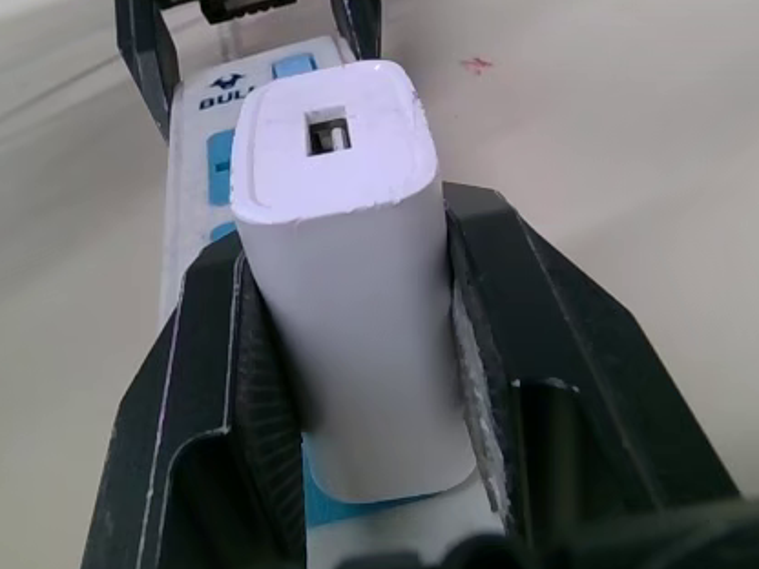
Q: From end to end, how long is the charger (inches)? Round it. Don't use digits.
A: Two inches
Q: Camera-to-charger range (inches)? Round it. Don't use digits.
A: Three inches
